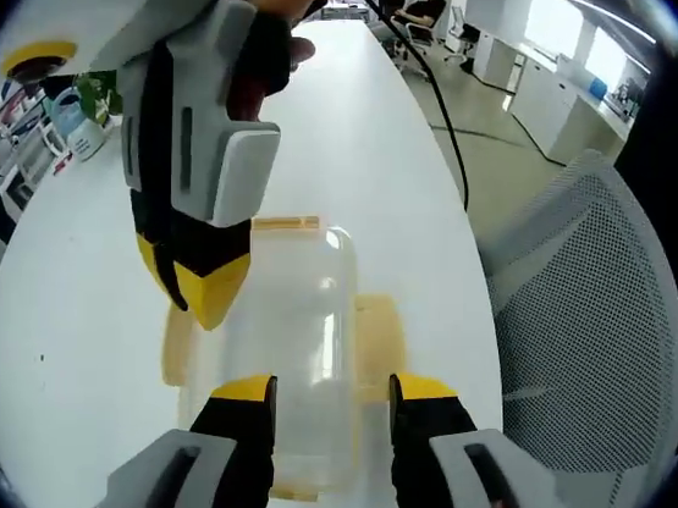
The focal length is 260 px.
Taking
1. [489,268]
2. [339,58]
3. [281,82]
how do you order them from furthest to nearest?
[339,58], [489,268], [281,82]

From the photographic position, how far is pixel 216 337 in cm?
21.0

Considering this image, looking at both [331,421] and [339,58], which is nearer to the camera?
[331,421]

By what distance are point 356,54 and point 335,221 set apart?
0.690m

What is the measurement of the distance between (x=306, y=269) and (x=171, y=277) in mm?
146

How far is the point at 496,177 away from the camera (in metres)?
1.492

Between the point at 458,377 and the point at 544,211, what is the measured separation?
0.175m

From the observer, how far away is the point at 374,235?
0.267m

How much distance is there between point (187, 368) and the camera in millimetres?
194

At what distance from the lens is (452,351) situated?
0.202 metres

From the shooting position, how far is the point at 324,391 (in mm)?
188

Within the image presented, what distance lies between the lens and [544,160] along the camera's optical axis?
1.671 meters

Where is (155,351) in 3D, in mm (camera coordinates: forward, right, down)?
(201, -187, 98)

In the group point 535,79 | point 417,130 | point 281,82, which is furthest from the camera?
point 535,79

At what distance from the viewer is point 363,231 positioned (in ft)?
0.888

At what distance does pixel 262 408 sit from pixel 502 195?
1.770m

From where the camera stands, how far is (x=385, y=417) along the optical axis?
176 mm

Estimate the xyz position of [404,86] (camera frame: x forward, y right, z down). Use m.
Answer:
(0.487, 0.147, -0.384)

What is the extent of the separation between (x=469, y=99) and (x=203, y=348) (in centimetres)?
303.5

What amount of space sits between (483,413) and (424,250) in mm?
172

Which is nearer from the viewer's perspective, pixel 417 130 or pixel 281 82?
pixel 281 82

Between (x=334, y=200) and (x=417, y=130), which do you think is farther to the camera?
(x=417, y=130)

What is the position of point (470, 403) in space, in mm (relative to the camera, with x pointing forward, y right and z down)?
(175, 113, 130)
